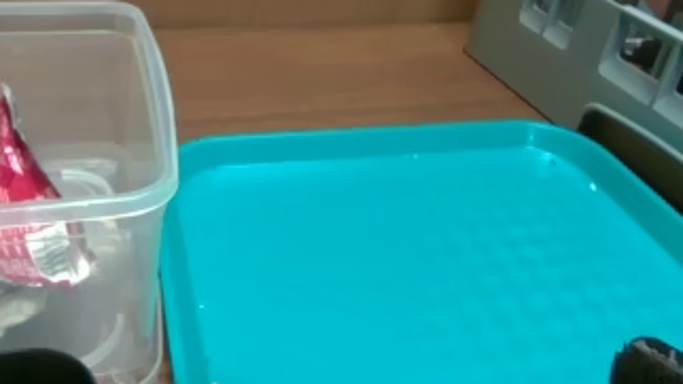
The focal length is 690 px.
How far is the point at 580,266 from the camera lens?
39.3 cm

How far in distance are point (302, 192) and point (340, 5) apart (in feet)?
0.92

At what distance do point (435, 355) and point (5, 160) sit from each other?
0.21 meters

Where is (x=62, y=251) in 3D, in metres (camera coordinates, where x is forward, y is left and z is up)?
(0.225, 0.093, -0.020)

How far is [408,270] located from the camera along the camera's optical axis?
372mm

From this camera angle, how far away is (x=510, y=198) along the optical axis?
438 millimetres

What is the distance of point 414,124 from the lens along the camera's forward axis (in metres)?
0.47

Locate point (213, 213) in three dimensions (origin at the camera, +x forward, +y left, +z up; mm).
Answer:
(387, 73, -11)

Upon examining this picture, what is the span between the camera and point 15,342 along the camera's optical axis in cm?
24.4

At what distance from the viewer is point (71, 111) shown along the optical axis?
37.2 cm

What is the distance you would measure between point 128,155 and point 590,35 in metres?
0.34

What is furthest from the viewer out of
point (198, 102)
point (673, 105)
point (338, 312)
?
point (198, 102)

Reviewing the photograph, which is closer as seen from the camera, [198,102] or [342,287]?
[342,287]

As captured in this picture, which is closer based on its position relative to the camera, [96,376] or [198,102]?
[96,376]

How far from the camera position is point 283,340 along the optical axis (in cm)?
32.1

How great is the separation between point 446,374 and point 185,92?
288 mm

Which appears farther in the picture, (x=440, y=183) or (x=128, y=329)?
(x=440, y=183)

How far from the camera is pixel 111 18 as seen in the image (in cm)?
34.6

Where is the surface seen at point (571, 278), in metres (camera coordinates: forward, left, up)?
(0.383, -0.121, -0.045)

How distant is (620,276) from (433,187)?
0.377ft

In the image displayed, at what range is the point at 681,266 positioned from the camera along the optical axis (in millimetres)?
405

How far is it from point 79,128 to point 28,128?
0.03 metres

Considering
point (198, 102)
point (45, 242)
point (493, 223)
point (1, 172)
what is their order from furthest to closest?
point (198, 102) > point (493, 223) > point (1, 172) > point (45, 242)
